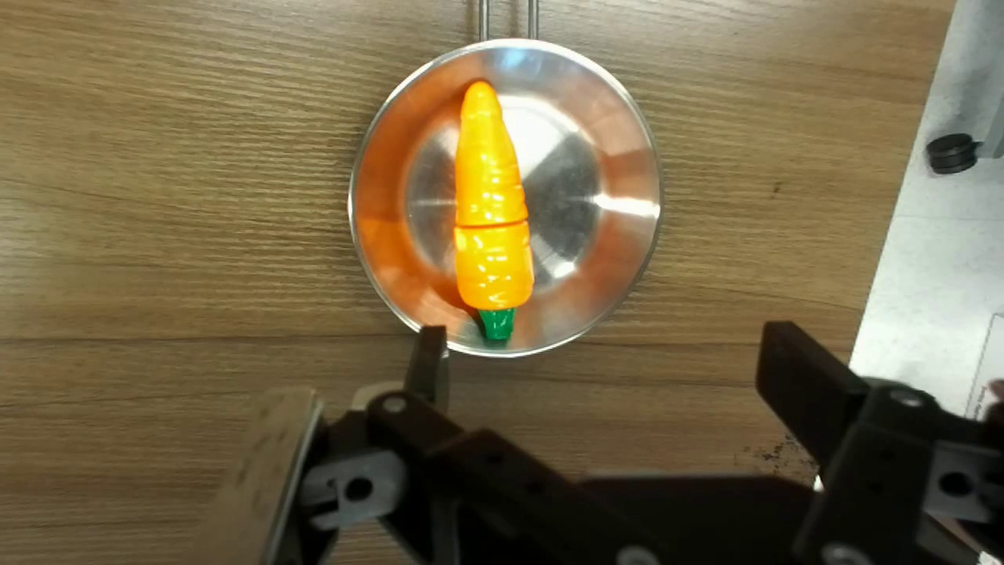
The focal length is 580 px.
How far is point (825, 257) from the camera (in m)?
0.312
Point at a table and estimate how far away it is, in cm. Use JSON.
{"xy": [173, 236], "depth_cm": 26.1}
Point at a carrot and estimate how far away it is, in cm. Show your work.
Location: (493, 197)
Edges: (475, 82), (501, 342)
Apparent size = √((501 − 475)² + (342 − 82)²) = 261 px
True size ≈ 11.7 cm
Distance from the camera = focal length × true size ÷ apparent size = 580 × 11.7 ÷ 261 = 26.0 cm
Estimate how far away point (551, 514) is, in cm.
7.8
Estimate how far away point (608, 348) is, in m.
0.309
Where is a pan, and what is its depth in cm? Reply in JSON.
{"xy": [627, 259], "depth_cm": 27.8}
